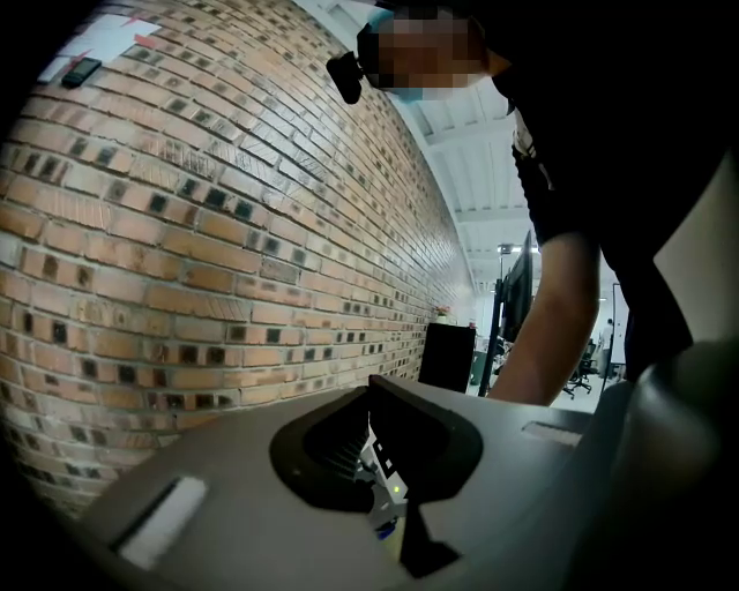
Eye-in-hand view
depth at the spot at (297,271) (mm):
504
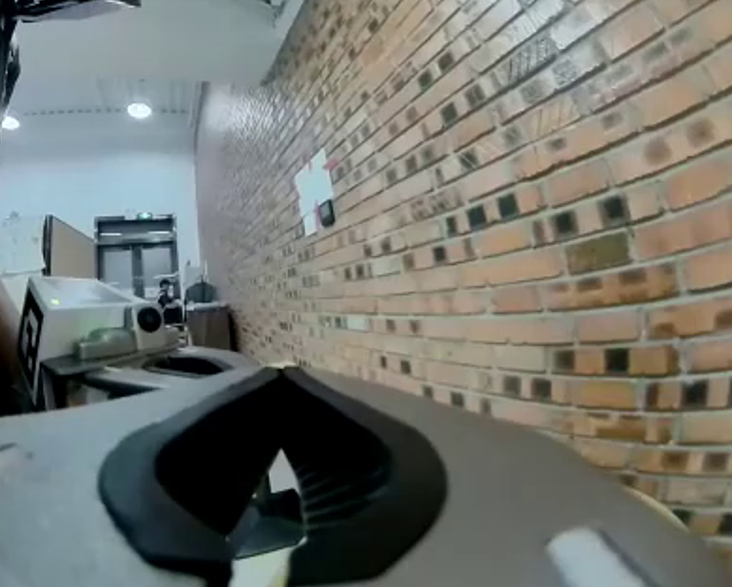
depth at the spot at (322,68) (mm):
904
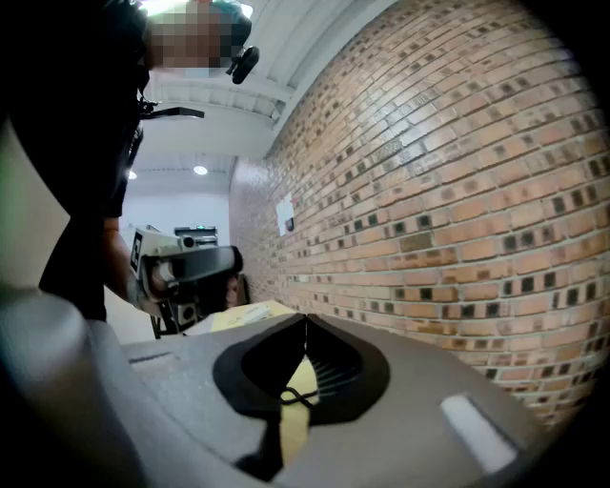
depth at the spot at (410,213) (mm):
433
